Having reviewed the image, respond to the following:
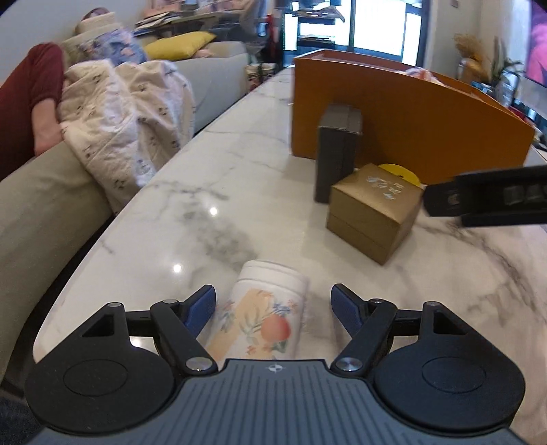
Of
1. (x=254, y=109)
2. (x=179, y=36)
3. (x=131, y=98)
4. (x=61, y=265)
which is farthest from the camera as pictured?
(x=179, y=36)

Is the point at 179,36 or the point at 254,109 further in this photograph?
the point at 179,36

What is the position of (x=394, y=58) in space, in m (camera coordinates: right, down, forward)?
(1.366, -1.951, 2.201)

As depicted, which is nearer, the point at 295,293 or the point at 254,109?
the point at 295,293

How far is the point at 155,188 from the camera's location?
0.252 meters

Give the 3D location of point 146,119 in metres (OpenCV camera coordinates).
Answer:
(-0.382, -0.326, 0.641)

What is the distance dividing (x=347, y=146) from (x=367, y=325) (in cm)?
14.5

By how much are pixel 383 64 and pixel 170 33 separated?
1954 millimetres

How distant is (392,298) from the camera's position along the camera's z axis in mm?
157

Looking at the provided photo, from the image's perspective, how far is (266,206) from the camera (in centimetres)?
22.6

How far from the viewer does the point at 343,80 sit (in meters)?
0.213

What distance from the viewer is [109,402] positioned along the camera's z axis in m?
0.038

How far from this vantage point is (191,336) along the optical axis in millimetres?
73

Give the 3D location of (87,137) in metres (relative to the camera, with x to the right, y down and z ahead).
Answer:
(-0.473, -0.230, 0.487)

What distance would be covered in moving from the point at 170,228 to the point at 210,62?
1231 millimetres

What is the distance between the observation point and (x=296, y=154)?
0.952 feet

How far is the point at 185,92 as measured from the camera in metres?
0.799

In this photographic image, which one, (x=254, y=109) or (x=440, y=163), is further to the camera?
(x=254, y=109)

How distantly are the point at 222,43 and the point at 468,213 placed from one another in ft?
5.699

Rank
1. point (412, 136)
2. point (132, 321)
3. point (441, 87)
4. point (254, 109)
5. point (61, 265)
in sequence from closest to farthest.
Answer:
point (132, 321)
point (441, 87)
point (412, 136)
point (254, 109)
point (61, 265)

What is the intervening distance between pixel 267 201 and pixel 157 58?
4.957ft

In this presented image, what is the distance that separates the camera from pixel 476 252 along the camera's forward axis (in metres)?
0.183

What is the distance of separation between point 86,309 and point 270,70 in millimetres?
1609
